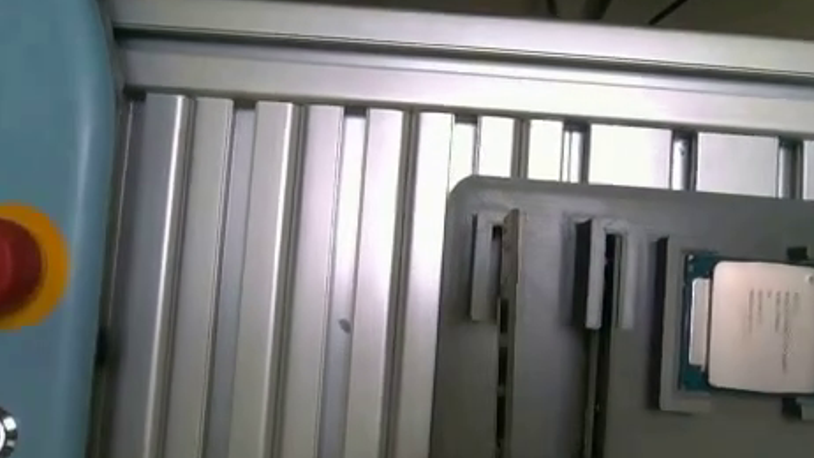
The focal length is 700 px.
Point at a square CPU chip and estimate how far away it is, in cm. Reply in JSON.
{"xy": [758, 319], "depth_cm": 22.4}
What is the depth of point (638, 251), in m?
0.23
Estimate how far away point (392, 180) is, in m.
0.25
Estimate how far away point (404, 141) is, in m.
0.25
